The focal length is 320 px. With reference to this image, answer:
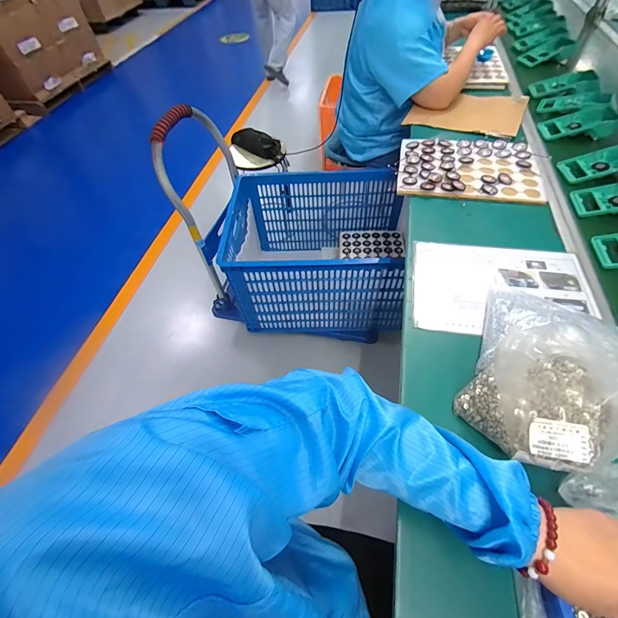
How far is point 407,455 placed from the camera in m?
0.31

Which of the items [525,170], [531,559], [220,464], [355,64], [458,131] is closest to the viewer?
[220,464]

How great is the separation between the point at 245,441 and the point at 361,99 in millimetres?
1248

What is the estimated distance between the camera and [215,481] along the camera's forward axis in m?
0.20

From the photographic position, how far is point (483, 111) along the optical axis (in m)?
0.93

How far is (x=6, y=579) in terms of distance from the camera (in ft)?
0.47

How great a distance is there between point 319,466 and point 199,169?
7.218ft

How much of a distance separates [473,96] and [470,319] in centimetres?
87.8

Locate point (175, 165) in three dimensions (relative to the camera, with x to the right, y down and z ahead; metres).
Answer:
(-0.745, -0.802, 1.773)

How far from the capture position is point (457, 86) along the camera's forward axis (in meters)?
0.95

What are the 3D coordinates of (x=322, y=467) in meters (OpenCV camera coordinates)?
(0.011, 0.132, 0.263)

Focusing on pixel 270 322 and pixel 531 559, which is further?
pixel 270 322

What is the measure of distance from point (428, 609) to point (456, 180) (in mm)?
777

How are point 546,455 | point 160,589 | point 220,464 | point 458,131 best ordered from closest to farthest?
point 160,589 → point 220,464 → point 546,455 → point 458,131

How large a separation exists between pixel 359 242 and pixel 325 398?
1020mm

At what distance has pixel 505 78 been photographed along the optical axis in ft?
3.38

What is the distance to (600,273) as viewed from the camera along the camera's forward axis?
0.59 metres

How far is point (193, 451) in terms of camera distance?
0.21 metres

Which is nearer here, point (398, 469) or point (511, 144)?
point (398, 469)

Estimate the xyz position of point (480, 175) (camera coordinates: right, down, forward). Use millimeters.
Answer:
(409, -319, 756)

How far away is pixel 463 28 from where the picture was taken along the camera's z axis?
3.456 feet

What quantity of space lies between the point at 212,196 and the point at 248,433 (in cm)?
221.2

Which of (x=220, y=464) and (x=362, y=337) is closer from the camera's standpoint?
(x=220, y=464)
